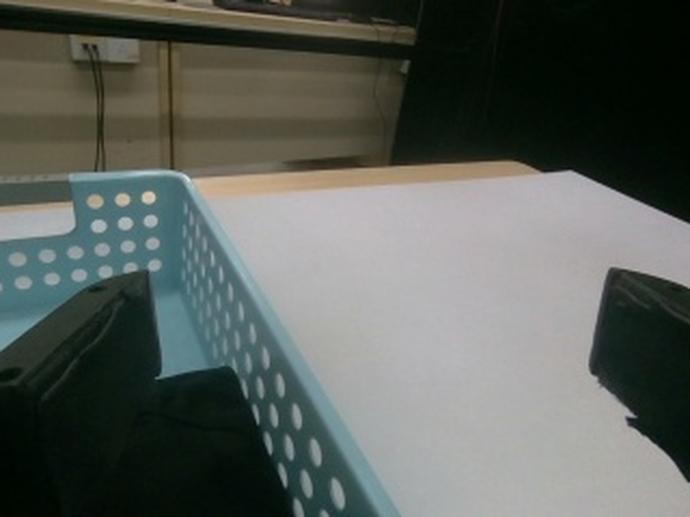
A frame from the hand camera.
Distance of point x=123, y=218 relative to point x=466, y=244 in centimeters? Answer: About 30.9 cm.
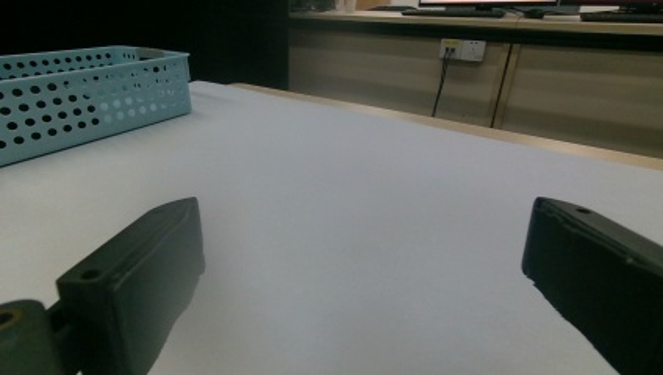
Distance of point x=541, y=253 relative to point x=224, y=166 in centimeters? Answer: About 31.7 cm.
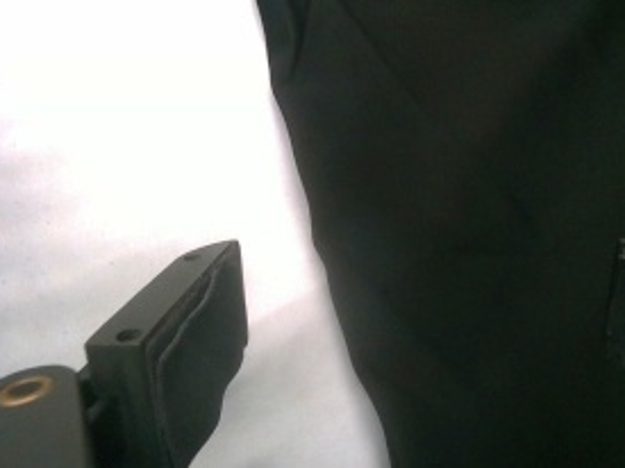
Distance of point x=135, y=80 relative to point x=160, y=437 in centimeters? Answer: About 12.1 cm.
